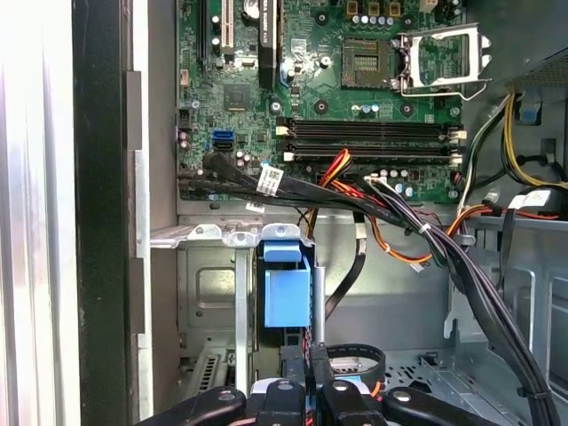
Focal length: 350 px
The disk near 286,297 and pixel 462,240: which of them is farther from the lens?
Pixel 462,240.
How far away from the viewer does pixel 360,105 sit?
Approx. 30.1 centimetres.
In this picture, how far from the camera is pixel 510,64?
Approx. 25.7 centimetres.
